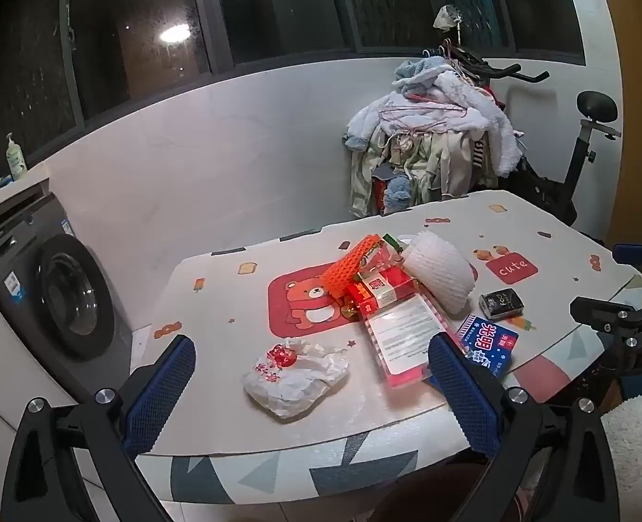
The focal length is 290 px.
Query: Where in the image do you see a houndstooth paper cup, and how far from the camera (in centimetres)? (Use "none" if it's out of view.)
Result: none
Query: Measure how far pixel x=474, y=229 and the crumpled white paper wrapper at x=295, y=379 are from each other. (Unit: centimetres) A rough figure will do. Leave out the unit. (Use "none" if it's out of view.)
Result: 51
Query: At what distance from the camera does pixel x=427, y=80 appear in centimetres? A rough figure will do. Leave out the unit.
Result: 101
